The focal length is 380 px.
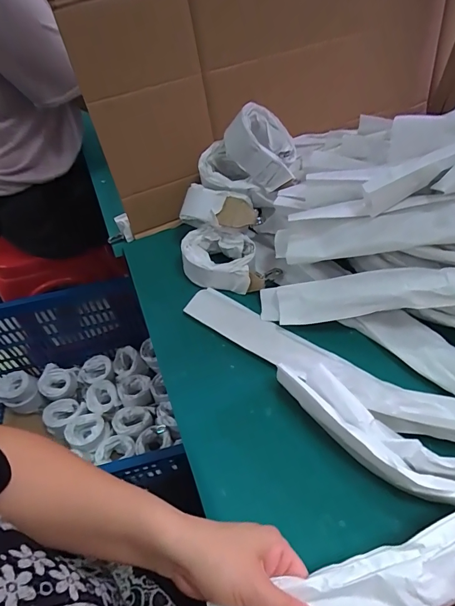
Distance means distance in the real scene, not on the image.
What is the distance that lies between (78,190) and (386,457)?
82.5 centimetres

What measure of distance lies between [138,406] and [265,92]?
864mm

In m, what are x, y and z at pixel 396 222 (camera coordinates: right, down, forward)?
(0.193, -0.092, 0.431)

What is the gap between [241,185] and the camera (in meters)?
0.536

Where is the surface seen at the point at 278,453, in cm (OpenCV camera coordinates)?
(5.6, 16.5, 41.2)

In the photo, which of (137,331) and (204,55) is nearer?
(204,55)

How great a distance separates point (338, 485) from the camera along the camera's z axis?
0.388m

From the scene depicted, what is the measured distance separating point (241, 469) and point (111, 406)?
0.793 m

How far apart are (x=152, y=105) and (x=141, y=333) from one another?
0.781 m

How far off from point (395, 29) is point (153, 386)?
3.283 feet

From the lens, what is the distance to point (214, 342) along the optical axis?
0.487 metres

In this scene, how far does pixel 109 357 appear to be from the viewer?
1.228 metres

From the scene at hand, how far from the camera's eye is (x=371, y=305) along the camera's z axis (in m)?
0.442

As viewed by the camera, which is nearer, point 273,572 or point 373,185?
point 273,572

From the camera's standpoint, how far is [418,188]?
41.9 centimetres

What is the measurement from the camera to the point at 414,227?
41.8 centimetres

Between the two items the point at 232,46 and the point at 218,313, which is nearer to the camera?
the point at 218,313

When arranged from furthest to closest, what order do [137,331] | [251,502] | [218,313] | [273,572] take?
[137,331]
[218,313]
[251,502]
[273,572]

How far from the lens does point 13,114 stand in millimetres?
766

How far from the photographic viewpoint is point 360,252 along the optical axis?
0.437 m

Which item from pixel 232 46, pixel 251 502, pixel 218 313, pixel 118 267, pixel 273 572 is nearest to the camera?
pixel 273 572

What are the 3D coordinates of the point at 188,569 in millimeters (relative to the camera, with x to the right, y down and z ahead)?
(-29, 198, 280)

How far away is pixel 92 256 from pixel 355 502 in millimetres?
838
